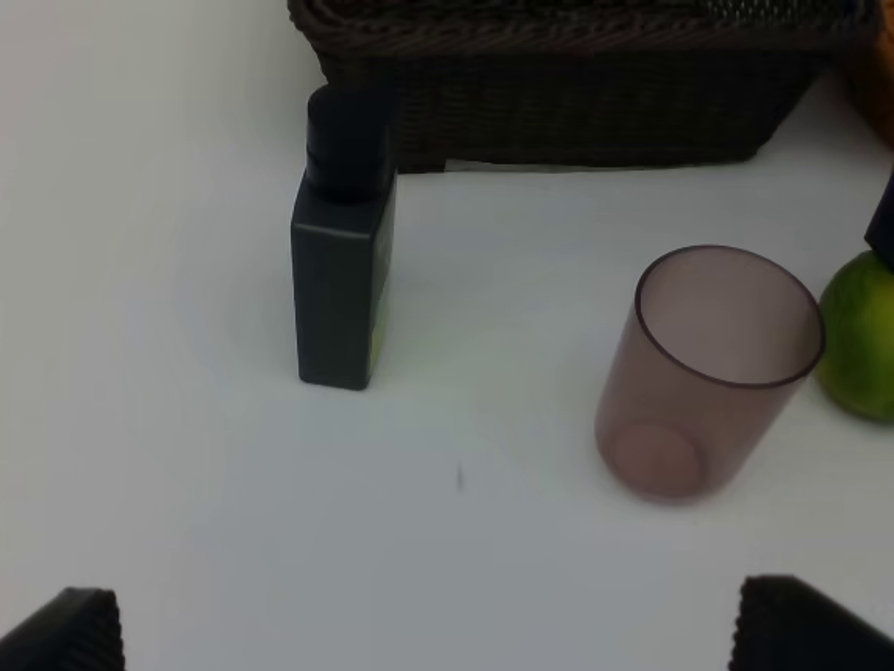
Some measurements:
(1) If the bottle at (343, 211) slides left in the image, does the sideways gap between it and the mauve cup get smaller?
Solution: no
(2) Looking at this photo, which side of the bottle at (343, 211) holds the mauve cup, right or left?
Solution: right
